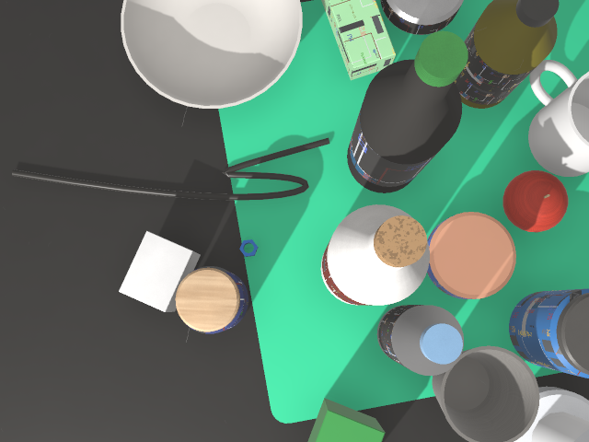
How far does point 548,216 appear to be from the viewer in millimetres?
672

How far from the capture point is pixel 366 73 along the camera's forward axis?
2.410 ft

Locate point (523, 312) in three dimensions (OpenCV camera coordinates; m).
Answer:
(0.217, 0.087, 0.672)

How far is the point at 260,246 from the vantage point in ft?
2.367

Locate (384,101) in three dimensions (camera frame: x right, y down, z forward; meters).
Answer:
(0.066, -0.087, 0.519)

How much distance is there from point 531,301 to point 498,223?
0.265ft

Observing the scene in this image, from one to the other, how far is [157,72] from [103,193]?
13.6 centimetres

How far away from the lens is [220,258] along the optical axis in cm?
72.1

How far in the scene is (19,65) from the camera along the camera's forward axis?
0.746 m

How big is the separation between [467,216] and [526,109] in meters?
0.143

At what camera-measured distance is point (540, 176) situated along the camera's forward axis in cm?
67.9

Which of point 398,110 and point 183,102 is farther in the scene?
point 183,102

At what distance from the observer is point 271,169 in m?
0.731

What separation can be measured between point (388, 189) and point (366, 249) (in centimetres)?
24.0

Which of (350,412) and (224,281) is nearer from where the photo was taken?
(224,281)

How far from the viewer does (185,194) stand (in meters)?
0.721

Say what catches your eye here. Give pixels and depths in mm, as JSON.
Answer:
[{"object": "jar", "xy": [212, 299], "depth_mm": 621}, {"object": "can", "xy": [470, 256], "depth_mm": 684}]

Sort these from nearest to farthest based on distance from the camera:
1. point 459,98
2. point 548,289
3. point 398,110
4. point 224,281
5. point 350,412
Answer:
point 398,110 < point 459,98 < point 224,281 < point 350,412 < point 548,289
